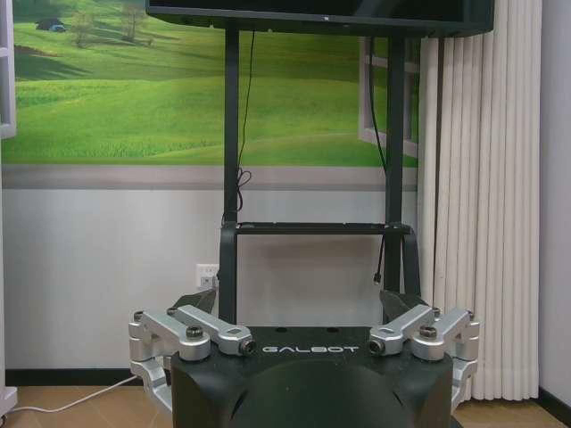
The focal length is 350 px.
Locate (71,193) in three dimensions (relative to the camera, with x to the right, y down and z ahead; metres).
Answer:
(-0.719, -0.078, 1.179)

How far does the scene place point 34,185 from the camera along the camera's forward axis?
3.844 ft

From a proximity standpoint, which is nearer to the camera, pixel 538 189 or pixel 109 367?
pixel 538 189

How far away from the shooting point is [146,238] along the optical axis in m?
1.197

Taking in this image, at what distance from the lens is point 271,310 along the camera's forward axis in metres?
1.225

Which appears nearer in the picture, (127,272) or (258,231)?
(258,231)

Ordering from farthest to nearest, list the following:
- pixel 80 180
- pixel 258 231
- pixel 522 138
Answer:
1. pixel 80 180
2. pixel 522 138
3. pixel 258 231

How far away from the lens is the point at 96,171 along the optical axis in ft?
3.868

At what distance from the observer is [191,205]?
119.8 cm

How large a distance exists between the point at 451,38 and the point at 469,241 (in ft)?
2.068

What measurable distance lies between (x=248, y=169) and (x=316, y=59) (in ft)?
1.456

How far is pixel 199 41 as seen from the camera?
1170 millimetres

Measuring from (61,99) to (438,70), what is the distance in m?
1.238

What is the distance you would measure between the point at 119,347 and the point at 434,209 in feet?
3.805

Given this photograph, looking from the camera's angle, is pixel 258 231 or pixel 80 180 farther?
pixel 80 180

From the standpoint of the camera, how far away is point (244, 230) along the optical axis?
3.066 ft

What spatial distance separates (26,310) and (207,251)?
2.160ft

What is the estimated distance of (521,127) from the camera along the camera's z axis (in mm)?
1076

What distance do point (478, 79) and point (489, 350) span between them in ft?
2.815

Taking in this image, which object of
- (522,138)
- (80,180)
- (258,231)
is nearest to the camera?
(258,231)

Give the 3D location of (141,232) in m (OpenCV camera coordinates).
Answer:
(-0.486, 0.057, 1.196)

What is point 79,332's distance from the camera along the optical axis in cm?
120.3

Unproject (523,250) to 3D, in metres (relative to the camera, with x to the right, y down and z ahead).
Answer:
(0.759, 0.108, 1.093)
